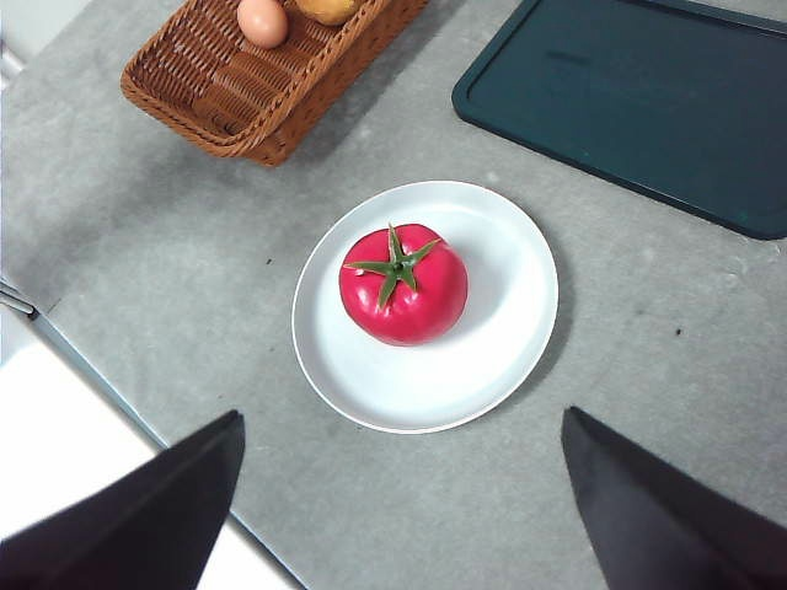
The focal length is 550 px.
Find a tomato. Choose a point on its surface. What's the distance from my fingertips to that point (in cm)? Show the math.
Where the fingertips would meet: at (407, 426), depth ≈ 12.3 cm
Tomato: at (402, 279), depth ≈ 32.9 cm
Forward = object depth − fingertip depth = 32.9 − 12.3 = 20.6 cm
Right of the fingertips ≈ -0.1 cm
Down from the fingertips ≈ -3.8 cm
Total distance = √(forward² + right² + down²) = √(20.6² + (-0.1)² + (-3.8)²) = 20.9 cm
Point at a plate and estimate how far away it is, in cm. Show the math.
Pixel: (435, 386)
Edge pixels: (328, 403), (521, 210)
Apparent size = √((521 − 328)² + (403 − 210)²) = 273 px
Physical size ≈ 18.5 cm
Depth = focal length × physical size ÷ apparent size = 550 × 18.5 ÷ 273 = 37.3 cm
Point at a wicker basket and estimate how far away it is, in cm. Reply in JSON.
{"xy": [239, 98], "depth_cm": 52.6}
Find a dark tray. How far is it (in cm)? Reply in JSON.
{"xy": [659, 97], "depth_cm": 39.8}
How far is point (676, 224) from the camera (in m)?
0.360
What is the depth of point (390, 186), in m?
0.442
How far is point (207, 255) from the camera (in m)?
0.469
